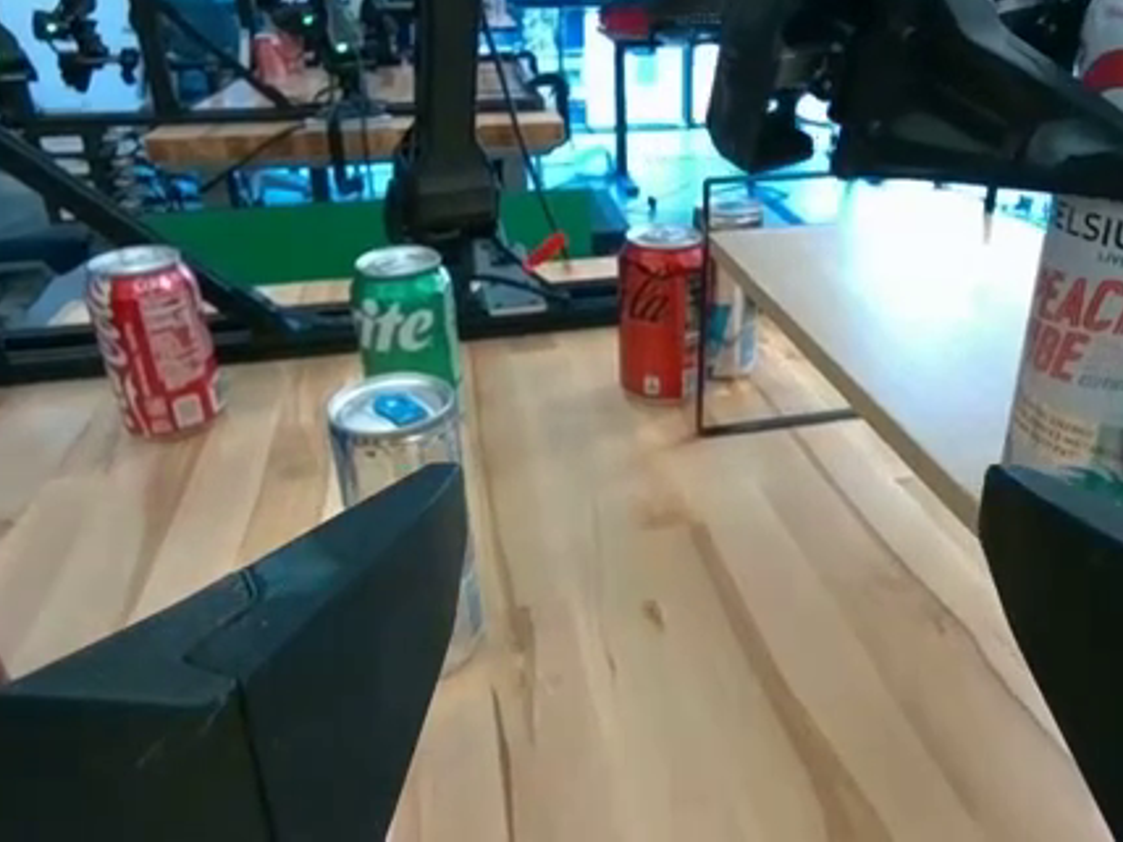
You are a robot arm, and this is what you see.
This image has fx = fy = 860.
Query: Panning a tight window horizontally from the red can at (x=140, y=281) toward the green can at (x=402, y=287): is that a pan to the left or right?
Result: right
Query: Pulling a string tight with the green can at (x=402, y=287) as the anchor and the red can at (x=140, y=281) as the far end, which way does it stretch in the image, left or right?
Result: left
